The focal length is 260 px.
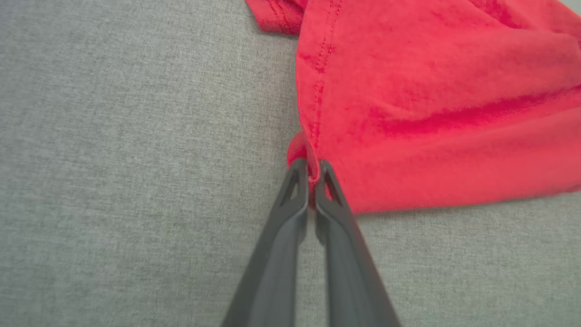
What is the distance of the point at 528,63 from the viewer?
6.01 inches

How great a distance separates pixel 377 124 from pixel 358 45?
1.88 inches

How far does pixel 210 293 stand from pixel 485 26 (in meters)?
0.24

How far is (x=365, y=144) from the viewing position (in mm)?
141

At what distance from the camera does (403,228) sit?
0.451ft

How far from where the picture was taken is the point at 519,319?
14.2cm

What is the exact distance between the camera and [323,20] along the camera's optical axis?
13.8cm

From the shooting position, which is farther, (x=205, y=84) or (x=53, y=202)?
(x=205, y=84)

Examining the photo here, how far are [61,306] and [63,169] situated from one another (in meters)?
0.06

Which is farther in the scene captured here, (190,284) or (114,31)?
(114,31)

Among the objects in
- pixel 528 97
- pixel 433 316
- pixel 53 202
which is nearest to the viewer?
pixel 53 202

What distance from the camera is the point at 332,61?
0.455ft

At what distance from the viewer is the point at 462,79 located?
0.15m

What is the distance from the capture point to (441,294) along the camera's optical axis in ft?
0.44

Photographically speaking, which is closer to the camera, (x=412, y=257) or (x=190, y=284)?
(x=190, y=284)

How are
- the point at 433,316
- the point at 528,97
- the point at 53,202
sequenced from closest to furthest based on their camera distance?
1. the point at 53,202
2. the point at 433,316
3. the point at 528,97

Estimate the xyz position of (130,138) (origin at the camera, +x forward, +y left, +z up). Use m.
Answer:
(0.123, 0.076, 0.012)

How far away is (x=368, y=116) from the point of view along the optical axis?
14.1cm

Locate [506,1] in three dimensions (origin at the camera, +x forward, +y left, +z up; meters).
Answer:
(0.177, -0.166, 0.124)

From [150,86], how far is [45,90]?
0.158 ft

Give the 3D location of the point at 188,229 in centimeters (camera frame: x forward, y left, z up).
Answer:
(11.8, 4.6, -2.9)

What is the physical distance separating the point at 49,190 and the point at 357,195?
14.0 centimetres

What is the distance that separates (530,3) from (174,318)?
35.0 centimetres
